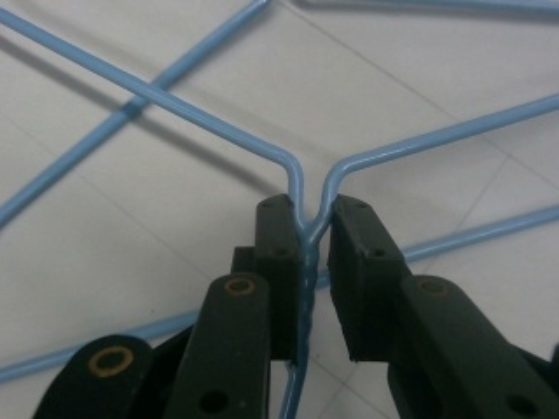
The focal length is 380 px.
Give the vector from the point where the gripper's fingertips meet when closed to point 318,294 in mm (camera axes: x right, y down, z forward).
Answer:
(5, 21, 9)

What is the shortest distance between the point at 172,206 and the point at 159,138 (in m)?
0.024

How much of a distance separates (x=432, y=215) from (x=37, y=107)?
0.142 meters

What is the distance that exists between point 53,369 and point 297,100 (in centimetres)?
12.2

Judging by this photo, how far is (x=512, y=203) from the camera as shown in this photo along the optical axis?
0.406ft

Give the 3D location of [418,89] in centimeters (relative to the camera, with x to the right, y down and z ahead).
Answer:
(4.7, -4.1, 12.9)

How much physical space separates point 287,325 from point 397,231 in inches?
2.51

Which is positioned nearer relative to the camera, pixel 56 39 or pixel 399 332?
pixel 399 332

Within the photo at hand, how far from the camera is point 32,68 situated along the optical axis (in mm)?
136

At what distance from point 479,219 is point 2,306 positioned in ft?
0.530

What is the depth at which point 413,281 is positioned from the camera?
7.0cm

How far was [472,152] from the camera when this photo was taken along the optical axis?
0.414 ft

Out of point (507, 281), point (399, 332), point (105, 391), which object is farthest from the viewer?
point (507, 281)

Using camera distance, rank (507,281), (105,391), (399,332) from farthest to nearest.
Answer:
(507,281) > (399,332) > (105,391)

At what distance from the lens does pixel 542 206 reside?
0.123 meters

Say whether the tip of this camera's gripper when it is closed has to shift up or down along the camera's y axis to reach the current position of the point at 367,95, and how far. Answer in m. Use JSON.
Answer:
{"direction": "up", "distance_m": 0.045}

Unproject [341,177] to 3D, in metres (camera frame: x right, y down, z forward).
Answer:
(0.020, -0.011, 0.126)

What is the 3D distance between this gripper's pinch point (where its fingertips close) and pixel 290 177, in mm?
22

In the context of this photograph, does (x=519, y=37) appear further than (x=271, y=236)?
Yes

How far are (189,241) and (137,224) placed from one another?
0.063 ft

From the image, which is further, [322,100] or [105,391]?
[322,100]

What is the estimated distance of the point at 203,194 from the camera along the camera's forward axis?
12.8 cm

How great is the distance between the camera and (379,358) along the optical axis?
76 mm

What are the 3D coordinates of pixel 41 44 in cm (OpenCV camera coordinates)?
(-8.7, -6.0, 13.7)

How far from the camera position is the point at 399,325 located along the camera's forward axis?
7.1 centimetres

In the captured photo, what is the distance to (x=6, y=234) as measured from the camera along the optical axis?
13.0 centimetres

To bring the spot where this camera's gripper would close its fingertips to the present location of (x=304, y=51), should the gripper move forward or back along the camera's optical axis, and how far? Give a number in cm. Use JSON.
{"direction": "forward", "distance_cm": 2.0}
